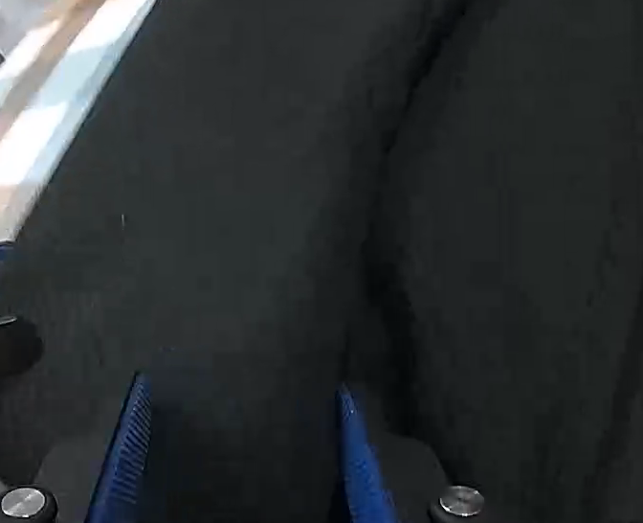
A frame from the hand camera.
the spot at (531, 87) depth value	16 cm.
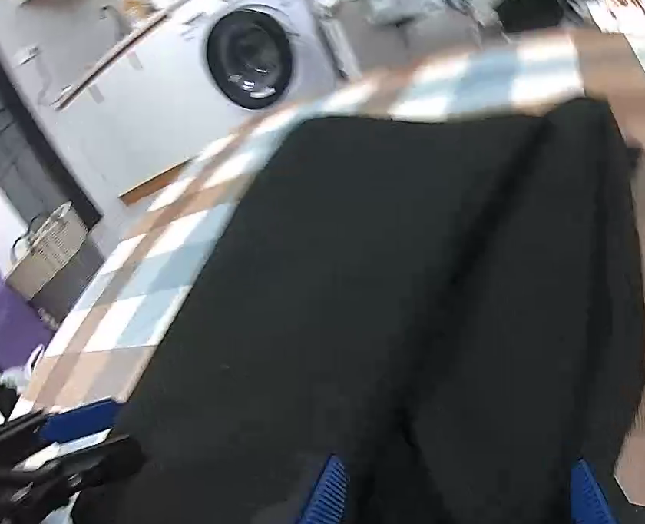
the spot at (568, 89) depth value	38 cm.
